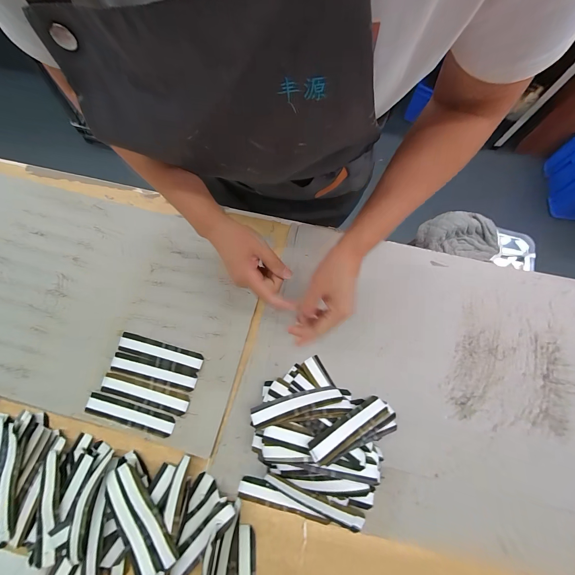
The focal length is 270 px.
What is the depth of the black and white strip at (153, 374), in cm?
44.6
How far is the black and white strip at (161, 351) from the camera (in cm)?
44.6
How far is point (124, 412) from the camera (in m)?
0.418
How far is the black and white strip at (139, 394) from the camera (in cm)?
43.1
